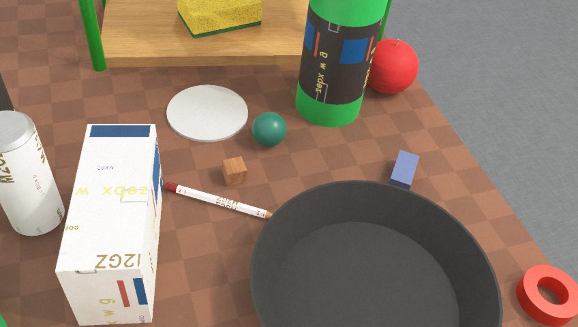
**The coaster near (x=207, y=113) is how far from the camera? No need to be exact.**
About 27 inches.

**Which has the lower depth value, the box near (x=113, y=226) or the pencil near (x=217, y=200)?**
The box.

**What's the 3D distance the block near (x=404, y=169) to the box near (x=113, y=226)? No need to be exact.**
About 13 inches.

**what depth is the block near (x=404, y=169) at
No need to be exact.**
About 25 inches.

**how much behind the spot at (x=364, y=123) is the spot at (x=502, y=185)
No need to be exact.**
About 31 inches.

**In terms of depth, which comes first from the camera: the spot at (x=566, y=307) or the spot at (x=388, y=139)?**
The spot at (x=566, y=307).

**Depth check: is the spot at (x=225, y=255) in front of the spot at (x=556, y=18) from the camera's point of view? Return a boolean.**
True

